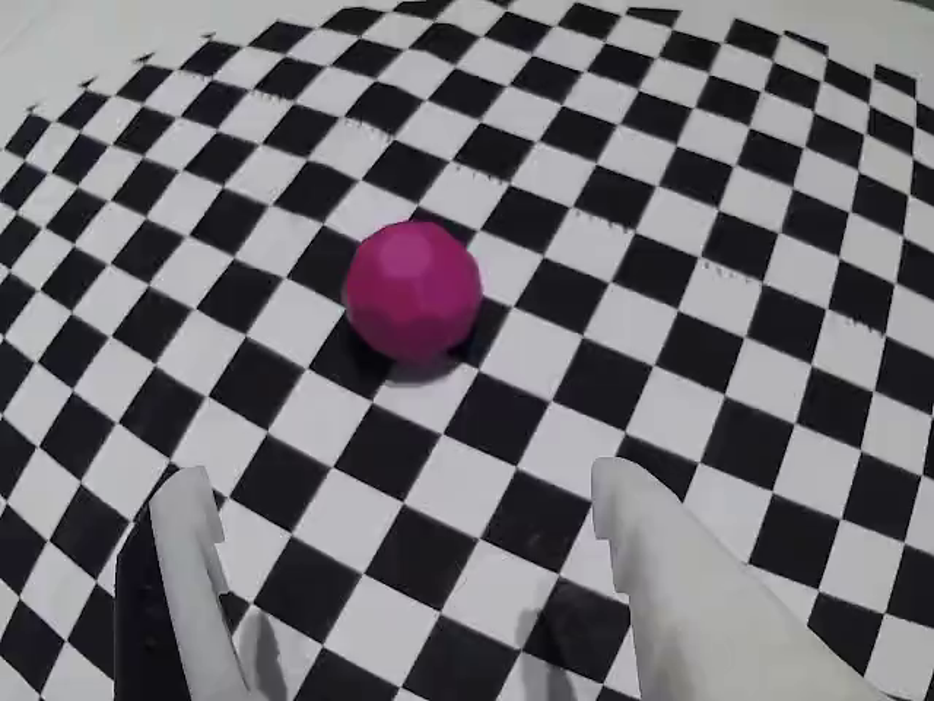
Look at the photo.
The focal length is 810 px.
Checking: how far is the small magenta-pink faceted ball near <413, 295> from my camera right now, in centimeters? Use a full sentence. From where the picture was taken, the small magenta-pink faceted ball near <413, 295> is about 18.0 centimeters away.
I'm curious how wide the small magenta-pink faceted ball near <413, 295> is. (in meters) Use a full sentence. The true width of the small magenta-pink faceted ball near <413, 295> is 0.032 meters.
